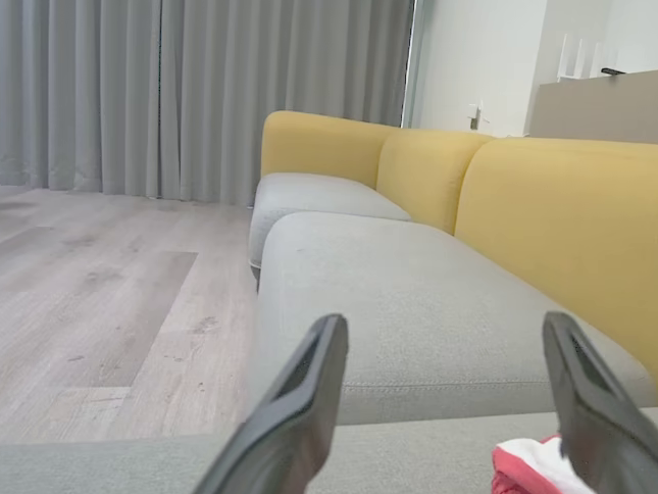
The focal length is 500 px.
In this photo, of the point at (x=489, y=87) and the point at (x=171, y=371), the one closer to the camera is the point at (x=171, y=371).
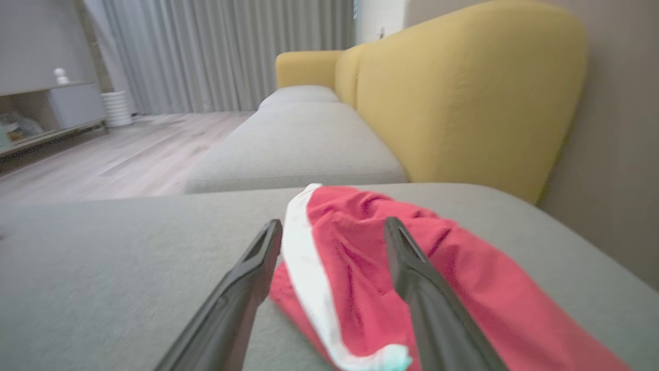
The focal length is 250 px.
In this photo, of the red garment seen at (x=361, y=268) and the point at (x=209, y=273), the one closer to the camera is the red garment seen at (x=361, y=268).
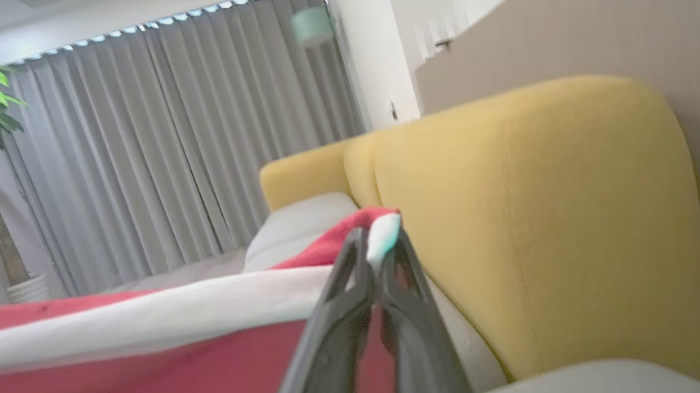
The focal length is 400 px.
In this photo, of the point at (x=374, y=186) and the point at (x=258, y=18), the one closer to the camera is the point at (x=374, y=186).
